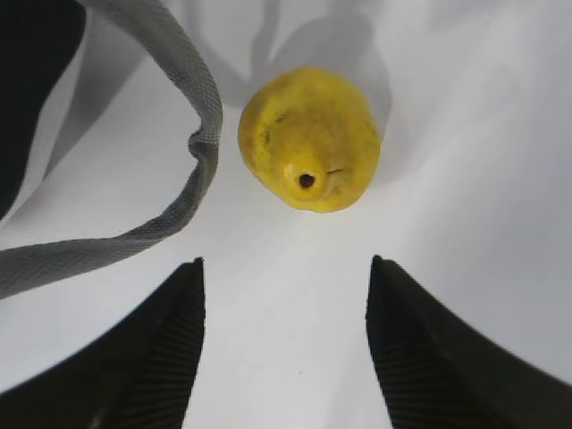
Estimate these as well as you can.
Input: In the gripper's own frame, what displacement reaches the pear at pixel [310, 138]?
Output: 1.3 cm right, 2.0 cm up, 7.7 cm forward.
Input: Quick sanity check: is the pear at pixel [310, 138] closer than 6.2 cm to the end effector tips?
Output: No.
